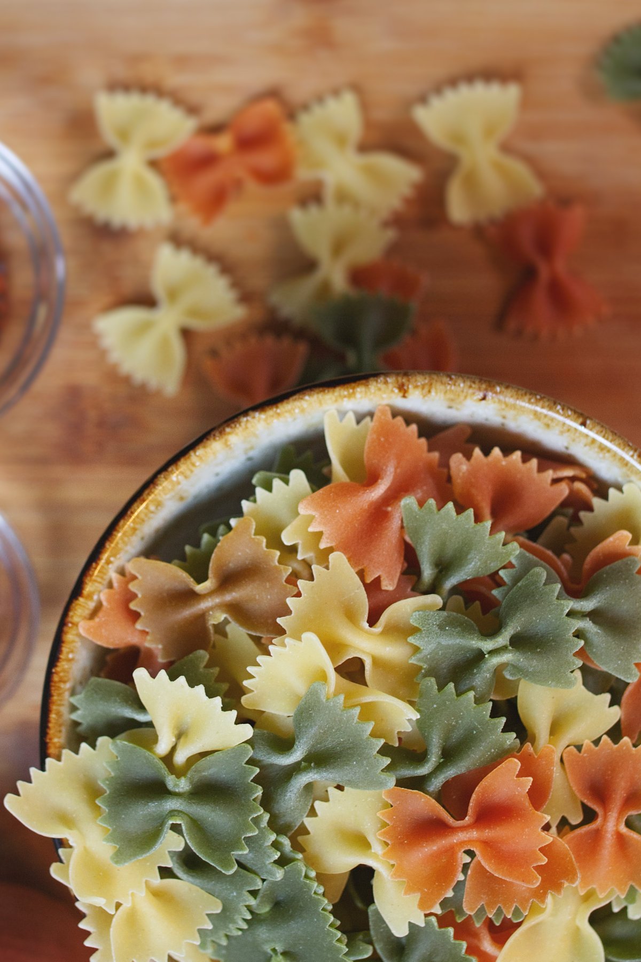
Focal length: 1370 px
Operator: How far off is the yellow farfalle pasta at (82, 828) from whoever took this picture?
[A] 300 millimetres
[B] 139 millimetres
[C] 65 millimetres
Robot: A
Operator: Which sits further from the lens, the blurred pasta piece at (166, 320) or the bow-tie pasta piece at (377, 499)?
[A] the bow-tie pasta piece
[B] the blurred pasta piece
Robot: B
Operator: Distance from camera to the green farfalle pasta at (508, 648): does it exceed 100 millimetres?
[A] No
[B] Yes
Robot: B
